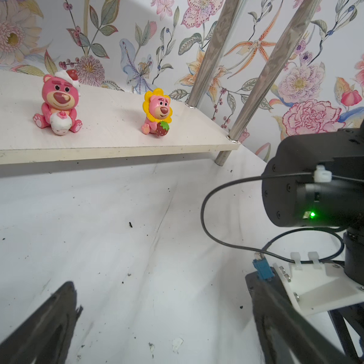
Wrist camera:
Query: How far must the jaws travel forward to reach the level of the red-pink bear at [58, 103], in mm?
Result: 173 mm
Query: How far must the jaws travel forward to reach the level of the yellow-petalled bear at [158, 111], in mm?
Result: 260 mm
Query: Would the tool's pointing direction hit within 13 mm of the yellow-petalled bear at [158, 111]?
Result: Nope
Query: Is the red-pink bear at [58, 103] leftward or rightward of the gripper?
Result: Left
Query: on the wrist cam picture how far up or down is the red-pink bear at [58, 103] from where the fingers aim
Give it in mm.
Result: 54 mm up
